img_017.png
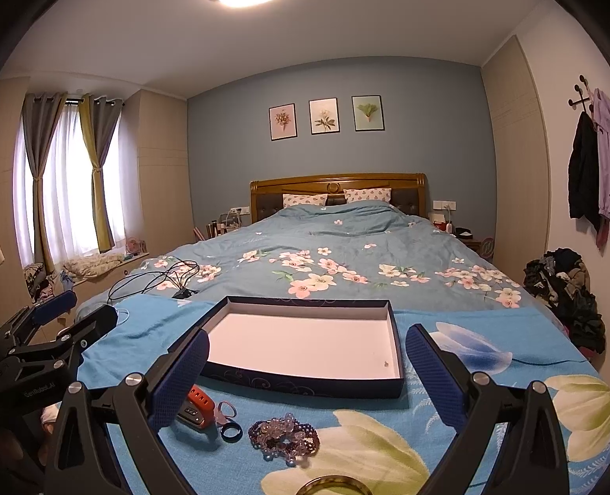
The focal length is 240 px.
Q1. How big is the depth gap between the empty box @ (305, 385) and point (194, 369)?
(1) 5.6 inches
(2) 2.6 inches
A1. 1

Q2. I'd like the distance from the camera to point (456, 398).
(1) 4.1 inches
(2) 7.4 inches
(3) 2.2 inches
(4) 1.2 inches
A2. 3

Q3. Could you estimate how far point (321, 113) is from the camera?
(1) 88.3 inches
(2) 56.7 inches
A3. 1

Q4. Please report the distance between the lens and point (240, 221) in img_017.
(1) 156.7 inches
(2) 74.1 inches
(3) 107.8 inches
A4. 3

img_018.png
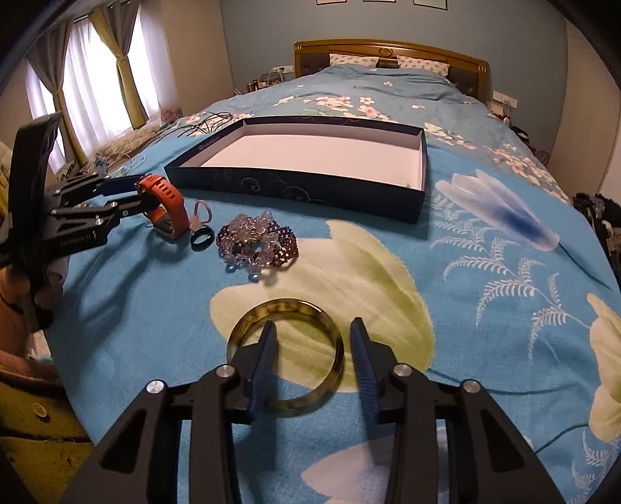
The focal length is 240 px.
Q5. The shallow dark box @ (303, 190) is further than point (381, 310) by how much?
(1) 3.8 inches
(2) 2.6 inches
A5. 2

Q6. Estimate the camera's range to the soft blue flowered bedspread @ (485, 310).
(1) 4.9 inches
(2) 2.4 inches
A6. 1

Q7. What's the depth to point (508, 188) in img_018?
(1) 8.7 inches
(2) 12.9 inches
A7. 1

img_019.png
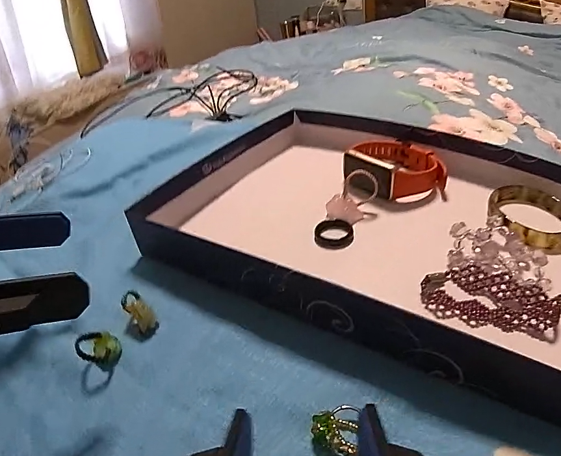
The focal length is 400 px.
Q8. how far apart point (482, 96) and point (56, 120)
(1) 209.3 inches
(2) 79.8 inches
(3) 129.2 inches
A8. 2

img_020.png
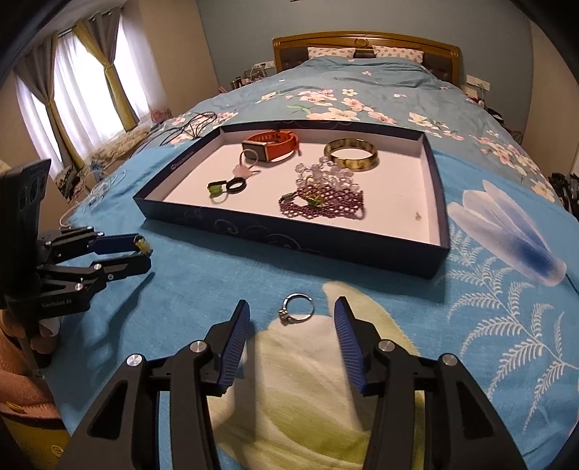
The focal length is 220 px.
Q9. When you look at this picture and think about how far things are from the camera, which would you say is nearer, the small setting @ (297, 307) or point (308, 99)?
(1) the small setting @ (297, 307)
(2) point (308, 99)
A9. 1

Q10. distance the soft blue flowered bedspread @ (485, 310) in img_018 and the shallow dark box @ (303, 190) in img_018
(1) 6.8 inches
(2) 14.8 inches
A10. 1

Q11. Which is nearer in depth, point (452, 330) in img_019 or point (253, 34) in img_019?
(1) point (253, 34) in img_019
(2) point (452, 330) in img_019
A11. 2

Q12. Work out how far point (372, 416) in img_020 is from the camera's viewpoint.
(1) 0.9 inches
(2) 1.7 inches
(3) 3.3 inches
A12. 3

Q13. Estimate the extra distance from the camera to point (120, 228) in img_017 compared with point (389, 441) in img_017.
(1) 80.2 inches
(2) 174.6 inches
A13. 1

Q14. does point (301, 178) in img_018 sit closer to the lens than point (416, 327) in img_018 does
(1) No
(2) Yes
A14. 1

